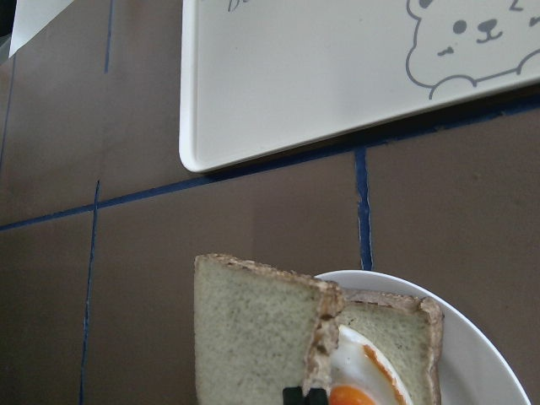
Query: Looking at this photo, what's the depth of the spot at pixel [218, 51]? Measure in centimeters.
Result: 44.9
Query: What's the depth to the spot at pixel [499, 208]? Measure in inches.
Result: 9.7
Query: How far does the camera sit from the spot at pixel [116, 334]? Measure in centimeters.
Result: 47.0
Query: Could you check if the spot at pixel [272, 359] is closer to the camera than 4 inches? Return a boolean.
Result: false
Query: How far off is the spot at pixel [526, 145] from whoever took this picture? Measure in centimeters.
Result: 24.4
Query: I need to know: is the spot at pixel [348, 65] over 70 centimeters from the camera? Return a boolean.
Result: false
